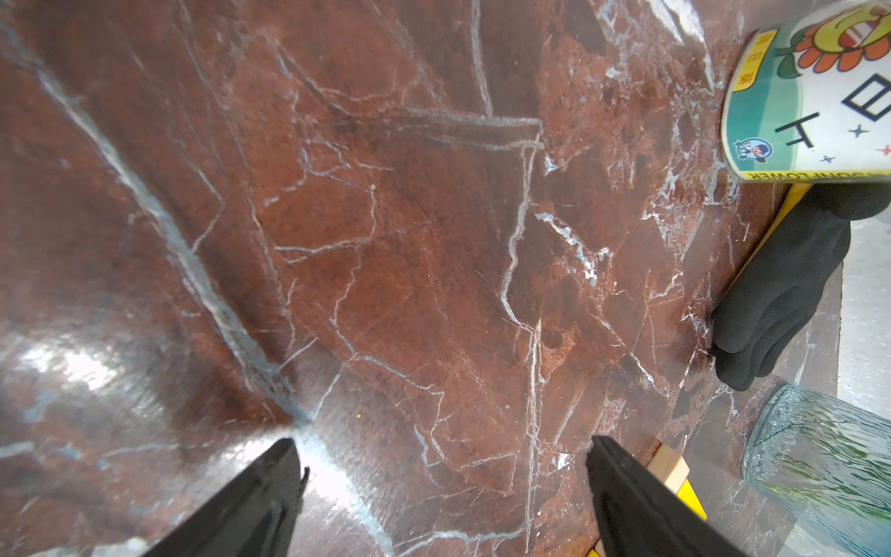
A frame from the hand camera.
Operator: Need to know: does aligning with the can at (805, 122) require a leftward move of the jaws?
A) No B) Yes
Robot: A) No
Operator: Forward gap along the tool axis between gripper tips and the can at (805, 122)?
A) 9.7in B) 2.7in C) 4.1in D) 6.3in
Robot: C) 4.1in
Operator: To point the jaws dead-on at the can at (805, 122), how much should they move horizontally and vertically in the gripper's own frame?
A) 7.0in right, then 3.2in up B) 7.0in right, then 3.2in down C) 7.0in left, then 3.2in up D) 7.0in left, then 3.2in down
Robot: A) 7.0in right, then 3.2in up
